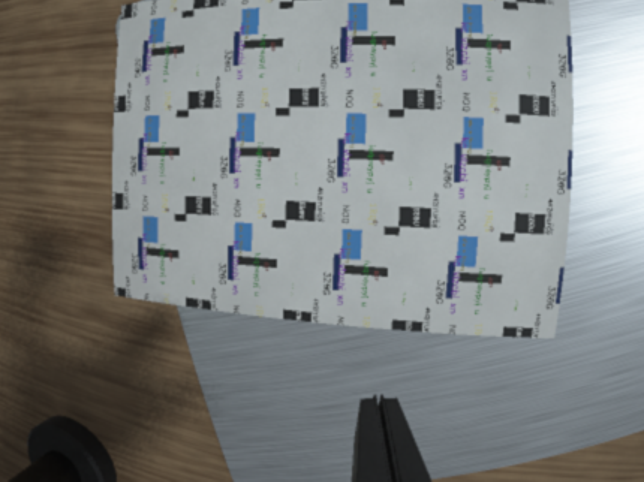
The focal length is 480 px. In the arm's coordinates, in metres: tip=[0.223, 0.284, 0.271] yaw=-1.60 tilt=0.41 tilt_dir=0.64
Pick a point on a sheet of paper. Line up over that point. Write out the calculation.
Sheet of paper: pixel (348, 154)
Where the gripper would land: (405, 266)
Error right in the picture ~ -0.036 m
Error up in the picture ~ 0.064 m
Picture right, in the arm's axes = (cos(yaw), sin(yaw)) = (cos(-1.60), sin(-1.60)) = (-0.029, -1.000)
Picture up, in the arm's axes = (-sin(yaw), cos(yaw)) = (1.000, -0.029)
Move = error right * picture right + error up * picture up = -0.036 * (-0.029, -1.000) + 0.064 * (1.000, -0.029) = (0.065, 0.034) m
Target = tip + move = (0.223, 0.284) + (0.065, 0.034) = (0.288, 0.318) m
Distance to move = sqrt(0.065**2 + 0.034**2) = 0.073 m
Lined up before moving (within 0.02 m)? 0.073 >= 0.02, so no
